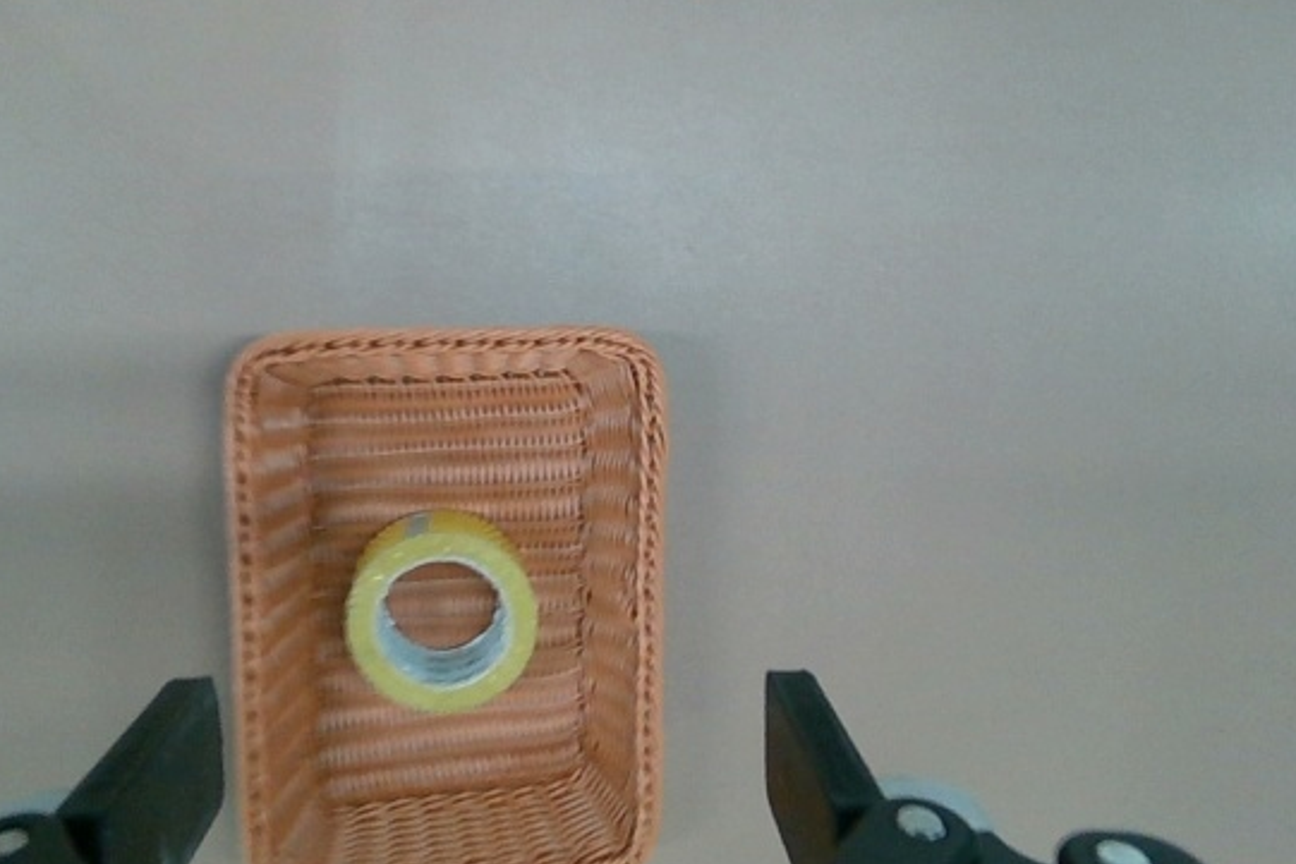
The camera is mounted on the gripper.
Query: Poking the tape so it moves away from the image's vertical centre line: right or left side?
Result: right
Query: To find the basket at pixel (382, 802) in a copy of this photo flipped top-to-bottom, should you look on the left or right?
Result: left
